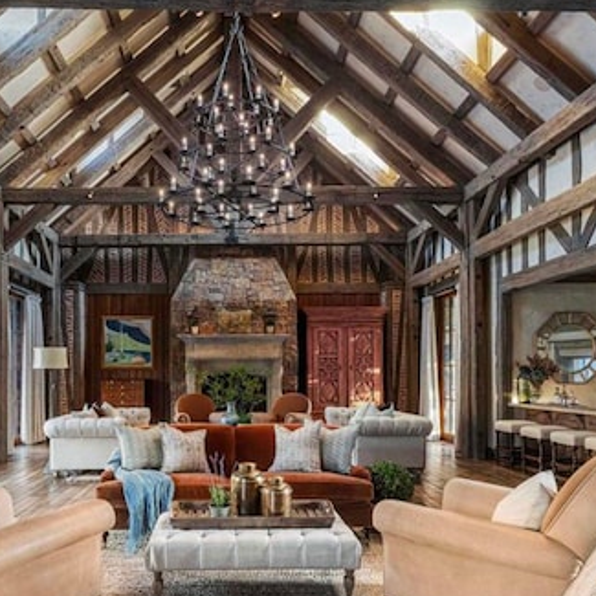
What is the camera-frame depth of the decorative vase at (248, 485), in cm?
337.1
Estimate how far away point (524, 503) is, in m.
2.605
